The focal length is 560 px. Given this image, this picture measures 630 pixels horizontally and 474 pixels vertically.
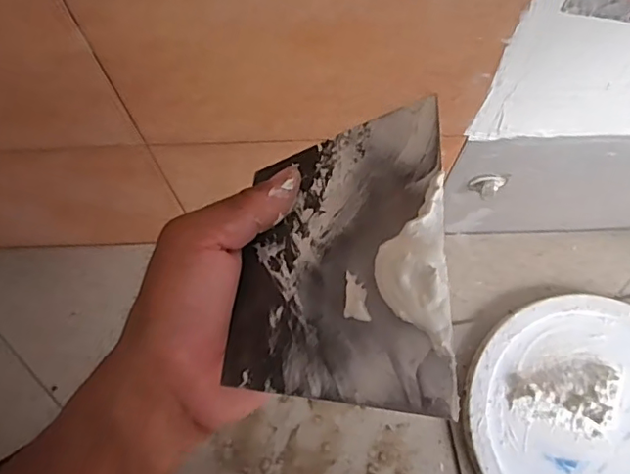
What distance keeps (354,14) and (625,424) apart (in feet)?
1.97

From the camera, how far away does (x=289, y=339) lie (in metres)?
0.23

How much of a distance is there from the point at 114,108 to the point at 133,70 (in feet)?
0.19

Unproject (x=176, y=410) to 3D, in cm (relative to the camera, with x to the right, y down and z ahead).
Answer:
(-5.8, 7.3, 23.6)

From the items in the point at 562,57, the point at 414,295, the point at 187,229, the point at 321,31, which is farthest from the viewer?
the point at 562,57

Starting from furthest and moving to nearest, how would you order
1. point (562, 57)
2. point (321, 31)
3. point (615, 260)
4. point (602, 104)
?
point (615, 260)
point (602, 104)
point (562, 57)
point (321, 31)

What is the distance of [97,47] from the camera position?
0.38 metres

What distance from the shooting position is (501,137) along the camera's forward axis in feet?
1.72

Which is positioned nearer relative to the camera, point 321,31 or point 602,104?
point 321,31

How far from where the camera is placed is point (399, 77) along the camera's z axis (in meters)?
0.43

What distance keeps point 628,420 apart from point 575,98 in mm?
432

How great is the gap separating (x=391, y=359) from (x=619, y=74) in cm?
35.3

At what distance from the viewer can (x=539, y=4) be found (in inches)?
14.20

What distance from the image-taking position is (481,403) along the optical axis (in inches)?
26.54

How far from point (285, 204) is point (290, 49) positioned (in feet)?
0.57

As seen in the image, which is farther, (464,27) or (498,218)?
(498,218)

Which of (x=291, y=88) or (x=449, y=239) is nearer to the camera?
(x=291, y=88)

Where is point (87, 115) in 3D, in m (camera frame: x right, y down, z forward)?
(-0.186, -0.100, 0.462)

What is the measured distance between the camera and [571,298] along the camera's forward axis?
72.6cm

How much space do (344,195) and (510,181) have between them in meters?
0.41

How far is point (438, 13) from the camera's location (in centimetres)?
36.3

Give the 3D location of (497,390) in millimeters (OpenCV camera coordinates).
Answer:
(222, 186, 686)

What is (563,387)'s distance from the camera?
2.215 ft
